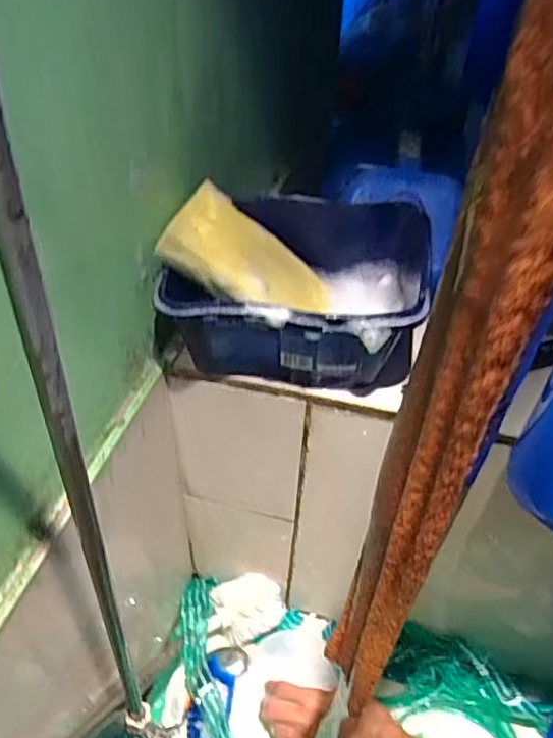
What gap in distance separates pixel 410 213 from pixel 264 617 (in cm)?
44.4

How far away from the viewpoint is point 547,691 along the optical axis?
65.4 cm

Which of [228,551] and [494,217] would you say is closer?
[494,217]

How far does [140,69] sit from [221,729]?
64.3 centimetres

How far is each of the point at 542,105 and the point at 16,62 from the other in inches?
20.40

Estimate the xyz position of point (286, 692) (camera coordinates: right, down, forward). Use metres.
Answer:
(0.013, 0.335, 0.549)

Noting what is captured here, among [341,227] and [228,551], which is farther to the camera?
[228,551]

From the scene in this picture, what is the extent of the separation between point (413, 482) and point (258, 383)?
30.1cm

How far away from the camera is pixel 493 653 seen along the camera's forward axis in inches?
27.30

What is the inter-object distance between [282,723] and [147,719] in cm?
14.8

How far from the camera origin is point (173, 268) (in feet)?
1.60

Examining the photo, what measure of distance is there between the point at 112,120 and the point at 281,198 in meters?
0.19

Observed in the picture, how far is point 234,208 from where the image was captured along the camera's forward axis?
0.54 m

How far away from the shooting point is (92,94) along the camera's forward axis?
0.60 m

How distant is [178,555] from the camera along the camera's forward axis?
722 mm

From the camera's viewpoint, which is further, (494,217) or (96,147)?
(96,147)

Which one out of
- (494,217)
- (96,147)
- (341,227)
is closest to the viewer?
(494,217)

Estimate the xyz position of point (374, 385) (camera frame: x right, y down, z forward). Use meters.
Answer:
(0.077, 0.024, 0.520)

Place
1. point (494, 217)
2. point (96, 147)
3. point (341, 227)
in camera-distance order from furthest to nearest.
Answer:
point (96, 147)
point (341, 227)
point (494, 217)

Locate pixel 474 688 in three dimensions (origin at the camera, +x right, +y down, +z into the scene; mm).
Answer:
(223, 362, 624)

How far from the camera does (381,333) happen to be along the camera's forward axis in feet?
1.46

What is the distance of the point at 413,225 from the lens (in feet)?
1.85

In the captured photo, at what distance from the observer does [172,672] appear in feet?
2.07
